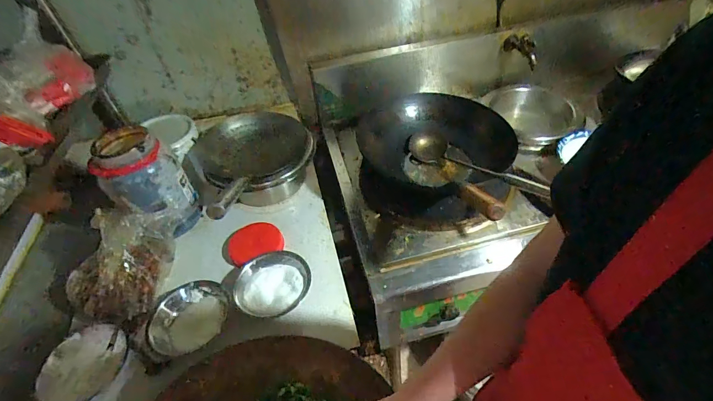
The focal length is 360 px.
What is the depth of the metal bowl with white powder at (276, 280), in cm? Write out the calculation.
Opposite edges: (233, 285), (310, 285)
Real span ≈ 16.8 cm
Apparent span = 310 − 233 = 77 px
Distance from the camera = focal length × real span ÷ apparent span = 360 × 16.8 ÷ 77 = 78.5 cm
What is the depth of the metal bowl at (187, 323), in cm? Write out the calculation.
Opposite edges: (149, 320), (225, 320)
Real span ≈ 15.6 cm
Apparent span = 225 − 149 = 76 px
Distance from the camera = focal length × real span ÷ apparent span = 360 × 15.6 ÷ 76 = 73.9 cm
